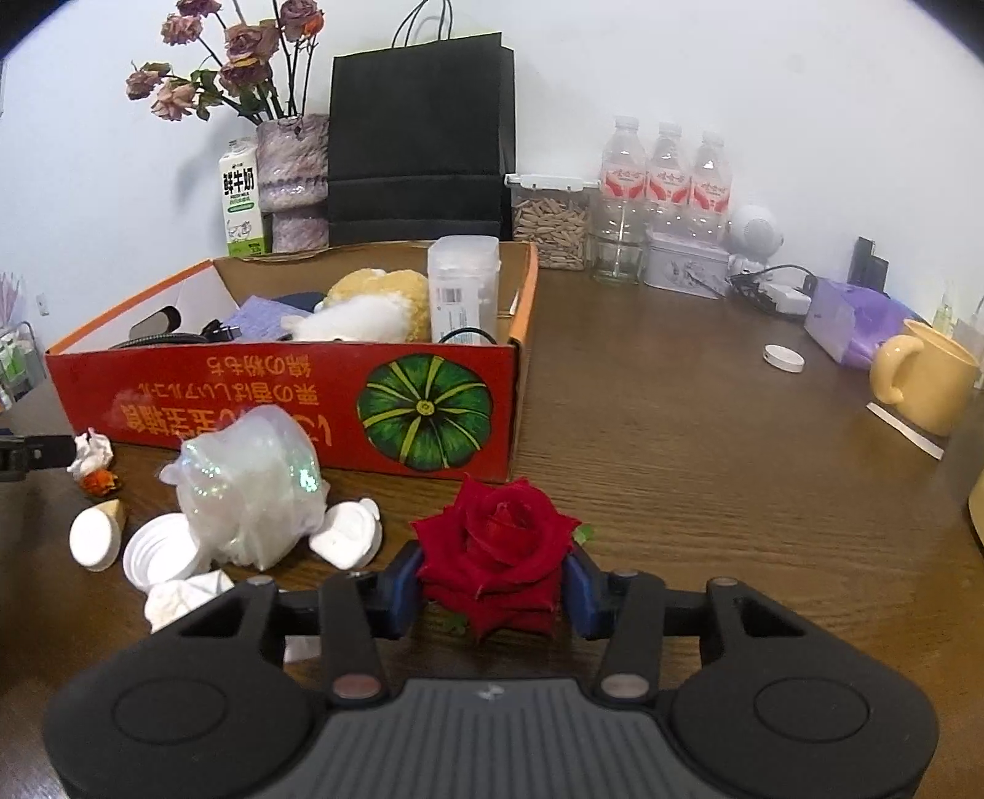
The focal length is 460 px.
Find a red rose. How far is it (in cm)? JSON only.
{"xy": [495, 547], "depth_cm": 12.1}
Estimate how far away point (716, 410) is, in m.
0.285
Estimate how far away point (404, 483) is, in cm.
22.0
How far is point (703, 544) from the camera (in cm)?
18.9
